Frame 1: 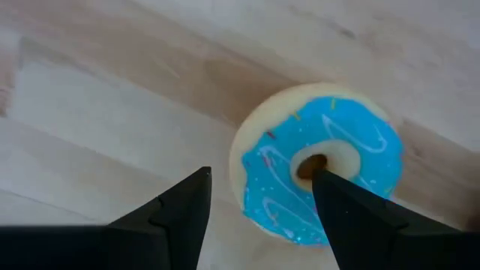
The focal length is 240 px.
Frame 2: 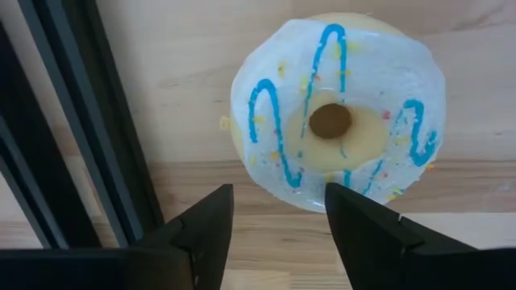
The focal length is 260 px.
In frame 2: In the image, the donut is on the right.
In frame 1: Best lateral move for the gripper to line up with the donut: right.
